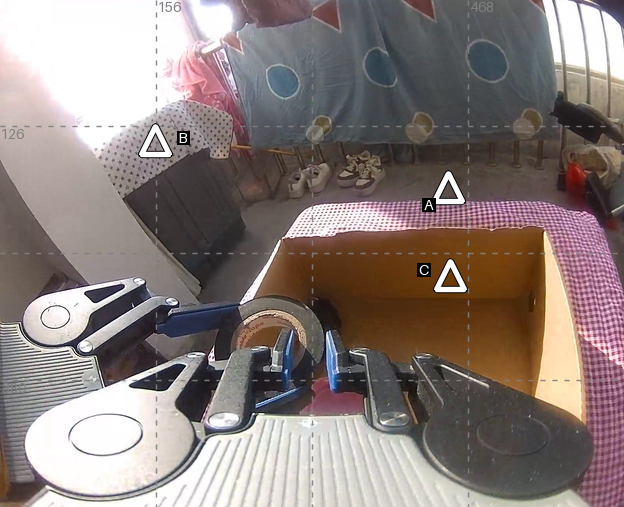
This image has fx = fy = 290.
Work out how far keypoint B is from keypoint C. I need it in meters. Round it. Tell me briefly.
About 1.07m, straight-line.
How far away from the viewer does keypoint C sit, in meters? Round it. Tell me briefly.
About 0.30m.
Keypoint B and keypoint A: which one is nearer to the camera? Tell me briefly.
Keypoint B, by the look of it.
